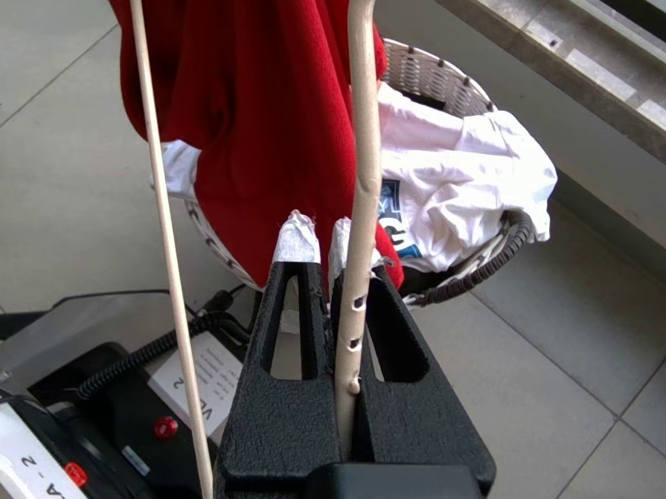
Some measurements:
Operator: the depth at point x=568, y=178?
Robot: 85.8 centimetres
Operator: Estimate the camera's range to point x=652, y=289.
Robot: 87.9 centimetres
Operator: Is point x=555, y=486 out past 38 centimetres from the camera?
Robot: Yes
Operator: How far does the camera sit from point x=527, y=13?
Robot: 69.0 centimetres
